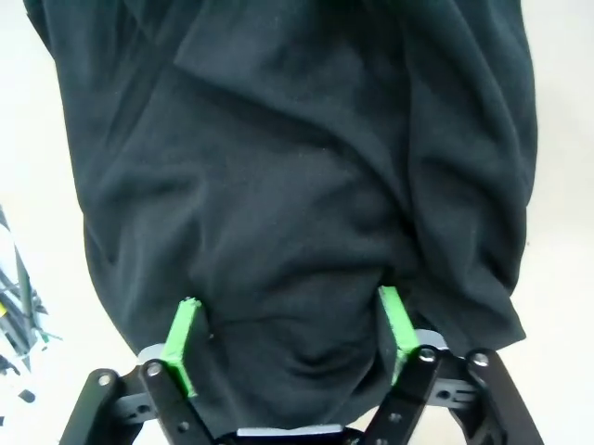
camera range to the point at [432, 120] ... 101 millimeters
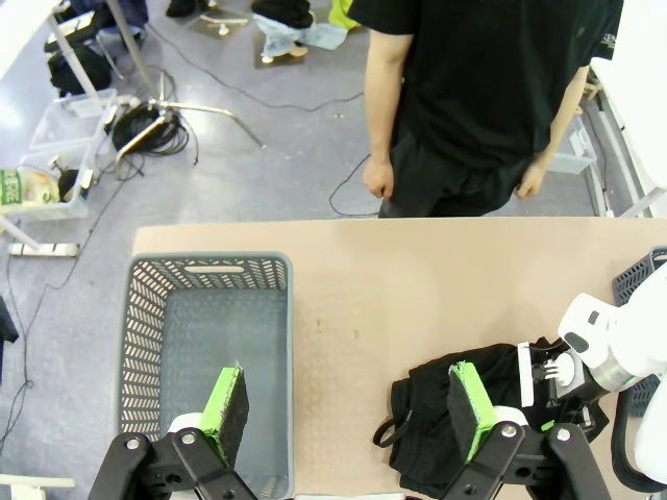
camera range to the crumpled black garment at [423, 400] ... 477 millimeters
